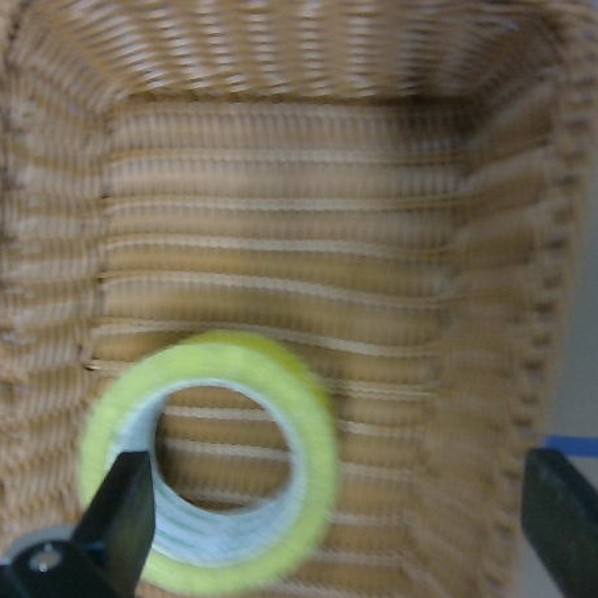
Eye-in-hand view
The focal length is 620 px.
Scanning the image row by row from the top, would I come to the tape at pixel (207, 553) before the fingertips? no
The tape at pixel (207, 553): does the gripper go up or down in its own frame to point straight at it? down
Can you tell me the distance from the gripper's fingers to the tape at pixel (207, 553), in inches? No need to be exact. 6 inches
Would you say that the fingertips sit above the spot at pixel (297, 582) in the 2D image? yes
